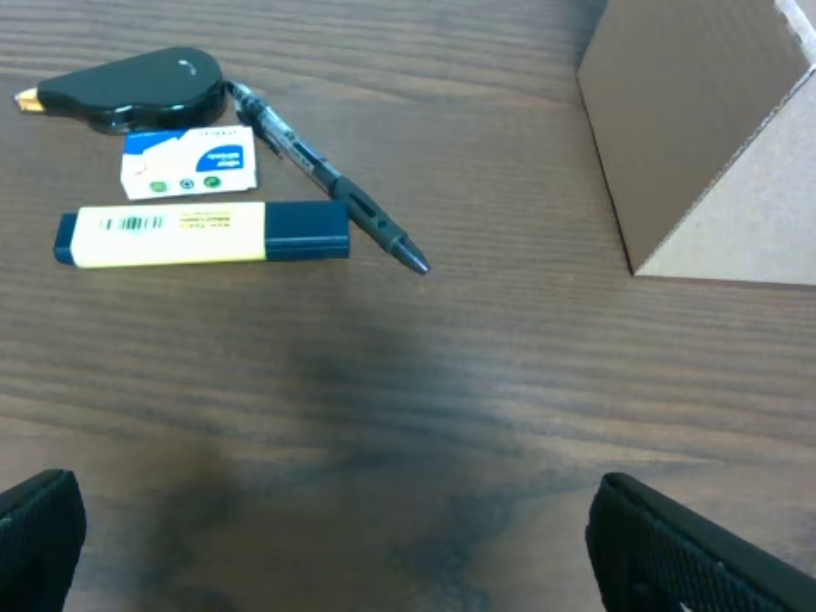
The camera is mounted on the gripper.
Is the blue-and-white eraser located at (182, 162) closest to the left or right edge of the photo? left
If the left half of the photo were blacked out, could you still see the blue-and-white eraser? no
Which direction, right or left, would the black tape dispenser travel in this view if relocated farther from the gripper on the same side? left
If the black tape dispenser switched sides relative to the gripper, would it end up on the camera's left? no
